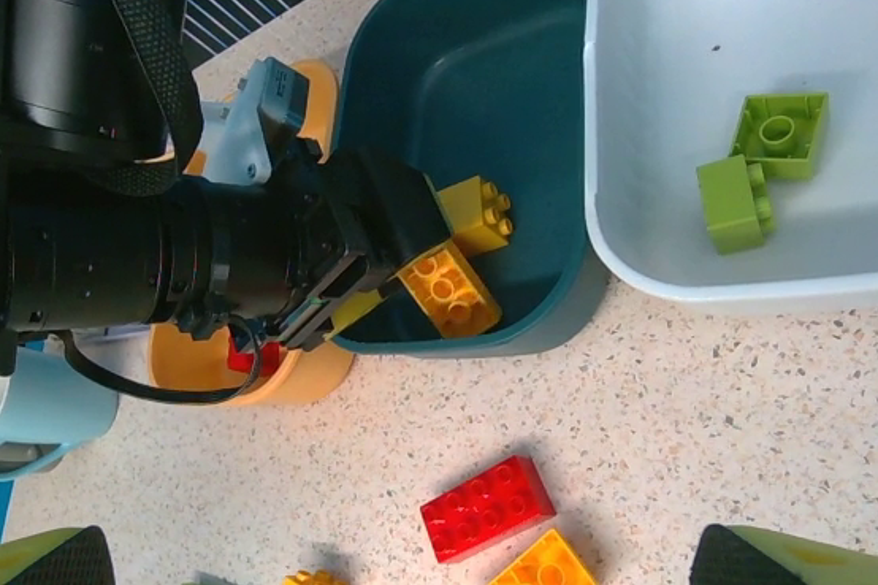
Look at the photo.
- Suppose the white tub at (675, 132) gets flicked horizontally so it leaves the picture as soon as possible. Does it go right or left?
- Right.
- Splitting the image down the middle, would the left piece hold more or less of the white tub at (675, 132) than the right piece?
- Less.
